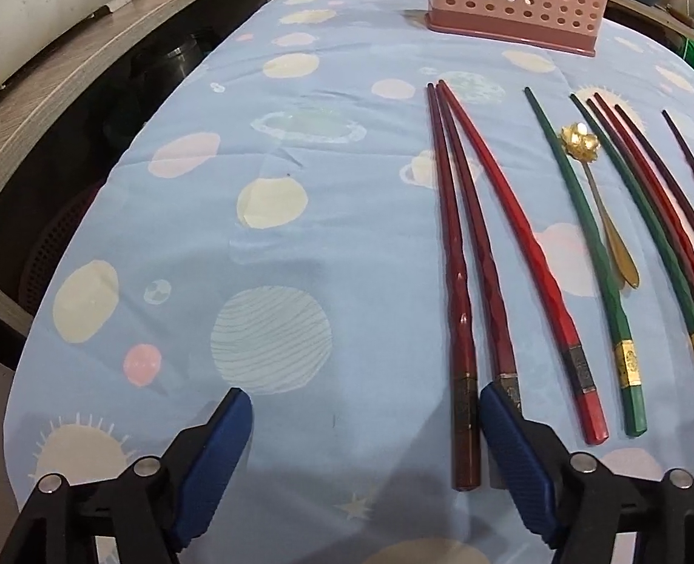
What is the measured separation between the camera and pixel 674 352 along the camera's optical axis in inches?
4.66

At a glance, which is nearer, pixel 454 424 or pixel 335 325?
pixel 454 424

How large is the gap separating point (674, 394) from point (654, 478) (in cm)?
3.9

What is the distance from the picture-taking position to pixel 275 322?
5.61 inches

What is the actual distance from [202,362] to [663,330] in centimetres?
20.1

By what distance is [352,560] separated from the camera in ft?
0.311

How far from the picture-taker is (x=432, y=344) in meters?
0.133

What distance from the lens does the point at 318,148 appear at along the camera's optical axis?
19.6 cm

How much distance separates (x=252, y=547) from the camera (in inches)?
3.86

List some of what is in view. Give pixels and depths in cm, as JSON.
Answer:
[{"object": "small gold spoon", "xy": [620, 256], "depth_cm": 14.3}, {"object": "blue planet-print tablecloth", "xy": [270, 236], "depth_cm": 16.5}, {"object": "chopsticks", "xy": [539, 264], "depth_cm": 14.4}]

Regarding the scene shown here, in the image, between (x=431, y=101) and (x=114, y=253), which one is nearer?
(x=114, y=253)

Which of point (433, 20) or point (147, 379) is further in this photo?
point (433, 20)

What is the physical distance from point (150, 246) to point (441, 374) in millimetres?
148

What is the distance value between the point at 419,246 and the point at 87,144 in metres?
0.648

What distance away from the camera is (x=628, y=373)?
0.373ft

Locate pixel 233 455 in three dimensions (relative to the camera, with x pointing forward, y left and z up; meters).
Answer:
(0.093, 0.032, -0.048)

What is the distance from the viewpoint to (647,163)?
0.178 m

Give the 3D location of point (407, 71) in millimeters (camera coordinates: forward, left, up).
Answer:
(242, -43, 156)
